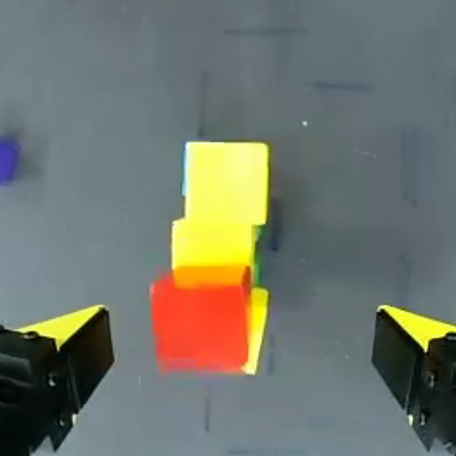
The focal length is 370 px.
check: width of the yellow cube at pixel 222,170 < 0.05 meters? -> yes
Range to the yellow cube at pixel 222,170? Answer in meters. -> roughly 0.135 meters
